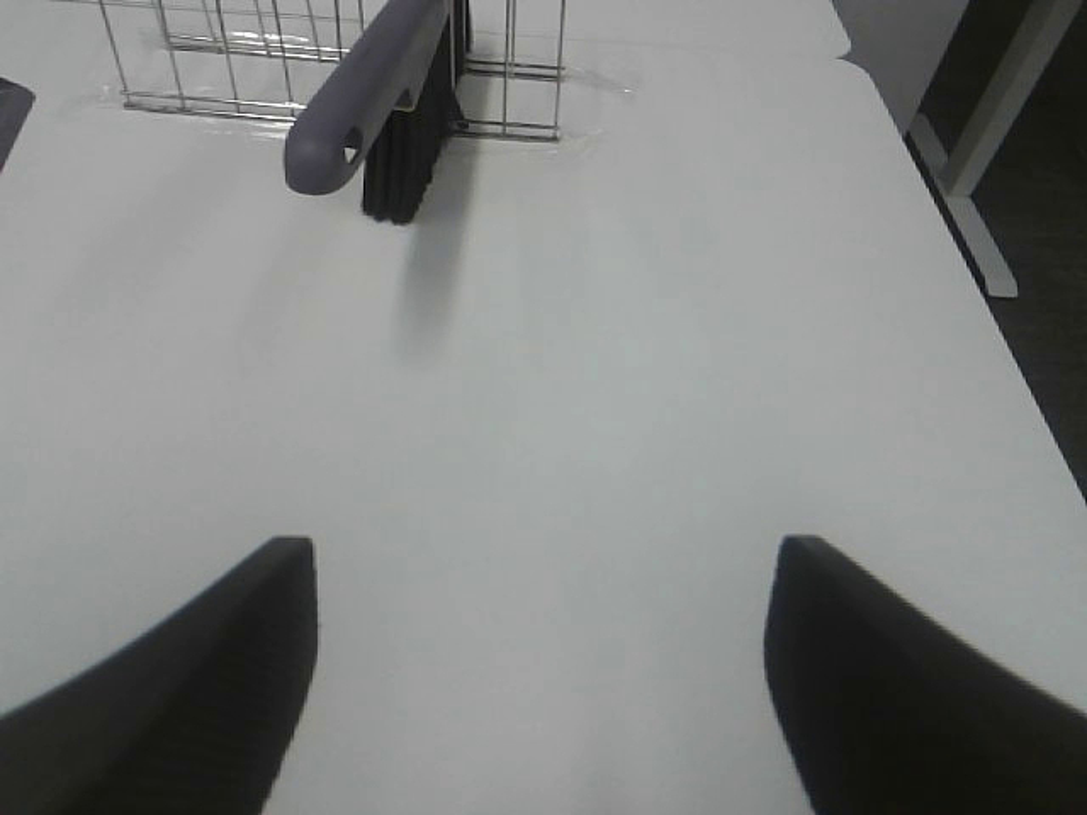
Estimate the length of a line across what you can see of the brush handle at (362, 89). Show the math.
Actual size ~ 3.0 cm
Endpoints: (337, 69), (391, 111)
Size in pixels = sqrt((391 - 337)**2 + (111 - 69)**2) = 68 px
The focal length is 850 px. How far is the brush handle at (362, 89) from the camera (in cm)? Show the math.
Depth = focal length * actual size / size in pixels = 850 * 3.0 / 68 = 37.5 cm
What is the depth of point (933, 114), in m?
1.884
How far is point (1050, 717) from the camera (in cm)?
7.5
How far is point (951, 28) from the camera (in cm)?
115.6
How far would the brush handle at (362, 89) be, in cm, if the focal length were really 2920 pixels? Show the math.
Depth = focal length * actual size / size in pixels = 2920 * 3.0 / 68 = 128.8 cm
